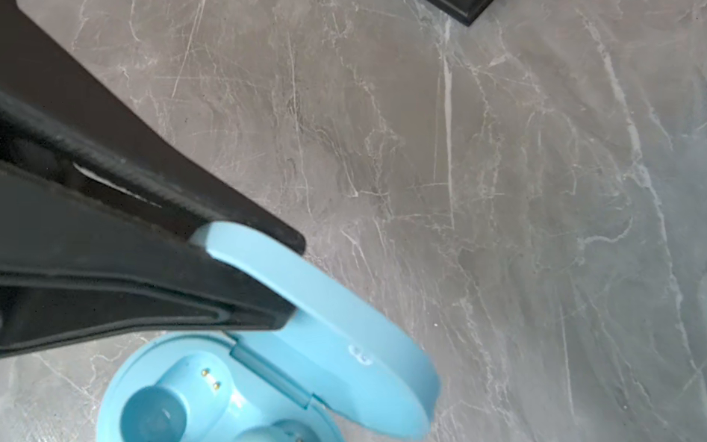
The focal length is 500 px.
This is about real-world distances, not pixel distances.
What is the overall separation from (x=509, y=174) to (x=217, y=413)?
316 millimetres

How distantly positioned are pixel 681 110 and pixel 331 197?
0.847 ft

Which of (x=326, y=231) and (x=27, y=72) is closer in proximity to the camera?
(x=27, y=72)

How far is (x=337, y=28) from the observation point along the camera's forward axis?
42.0cm

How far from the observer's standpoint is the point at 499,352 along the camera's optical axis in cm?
34.1

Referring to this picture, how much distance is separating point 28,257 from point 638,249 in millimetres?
380

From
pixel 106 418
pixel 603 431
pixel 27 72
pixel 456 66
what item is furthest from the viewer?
pixel 456 66

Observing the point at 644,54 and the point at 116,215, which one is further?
the point at 644,54

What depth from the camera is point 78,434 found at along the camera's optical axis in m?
0.306

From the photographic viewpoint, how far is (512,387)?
13.20 inches

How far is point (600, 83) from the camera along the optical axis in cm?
41.3

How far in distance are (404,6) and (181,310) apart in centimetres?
38.6

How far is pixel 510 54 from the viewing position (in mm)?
418

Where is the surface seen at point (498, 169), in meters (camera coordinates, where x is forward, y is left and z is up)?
(0.385, -0.099, 0.035)

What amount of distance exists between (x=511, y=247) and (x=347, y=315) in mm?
297

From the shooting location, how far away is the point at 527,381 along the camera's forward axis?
0.337 m

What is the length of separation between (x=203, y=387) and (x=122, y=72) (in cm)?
36.4

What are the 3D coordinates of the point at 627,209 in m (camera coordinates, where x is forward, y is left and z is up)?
(0.380, -0.181, 0.008)

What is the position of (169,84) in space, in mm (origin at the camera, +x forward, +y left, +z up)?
(395, 154, 106)

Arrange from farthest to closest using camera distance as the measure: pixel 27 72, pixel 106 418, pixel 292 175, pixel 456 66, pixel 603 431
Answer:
pixel 456 66 > pixel 292 175 > pixel 603 431 > pixel 106 418 > pixel 27 72

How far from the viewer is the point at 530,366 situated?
1.116ft

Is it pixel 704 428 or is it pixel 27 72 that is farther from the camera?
pixel 704 428

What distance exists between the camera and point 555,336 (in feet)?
1.140
